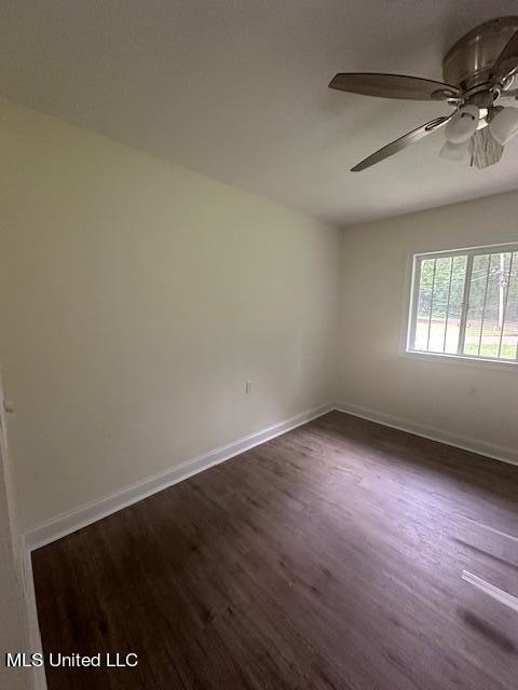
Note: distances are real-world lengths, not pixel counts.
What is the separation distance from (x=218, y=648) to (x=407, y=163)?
2.89 metres

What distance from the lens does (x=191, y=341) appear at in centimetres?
222

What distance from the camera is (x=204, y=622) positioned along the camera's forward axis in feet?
4.10

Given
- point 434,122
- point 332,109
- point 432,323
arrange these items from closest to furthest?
point 434,122 → point 332,109 → point 432,323

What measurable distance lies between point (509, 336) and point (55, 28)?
3.64 m

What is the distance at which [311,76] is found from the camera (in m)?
1.22

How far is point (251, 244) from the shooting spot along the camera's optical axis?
2553 mm

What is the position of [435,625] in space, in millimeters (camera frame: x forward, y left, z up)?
(1244, -785, -1250)

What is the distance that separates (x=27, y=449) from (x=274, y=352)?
2.07 m

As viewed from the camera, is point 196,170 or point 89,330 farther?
point 196,170

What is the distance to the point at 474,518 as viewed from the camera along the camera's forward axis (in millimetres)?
1884

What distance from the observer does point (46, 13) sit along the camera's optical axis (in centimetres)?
97

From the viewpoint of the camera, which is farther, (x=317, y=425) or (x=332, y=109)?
(x=317, y=425)

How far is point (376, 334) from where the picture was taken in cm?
343

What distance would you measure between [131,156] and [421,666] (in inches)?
116

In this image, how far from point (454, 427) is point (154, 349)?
3.02 metres

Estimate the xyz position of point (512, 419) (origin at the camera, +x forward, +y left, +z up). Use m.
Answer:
(2.58, -2.33, -0.69)

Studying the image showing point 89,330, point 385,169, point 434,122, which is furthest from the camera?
point 385,169

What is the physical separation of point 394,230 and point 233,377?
2.45 metres

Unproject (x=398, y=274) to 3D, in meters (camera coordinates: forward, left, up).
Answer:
(3.17, -1.58, 0.80)

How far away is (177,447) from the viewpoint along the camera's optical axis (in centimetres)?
223

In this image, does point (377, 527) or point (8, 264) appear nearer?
point (8, 264)

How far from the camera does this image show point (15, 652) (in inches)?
24.1
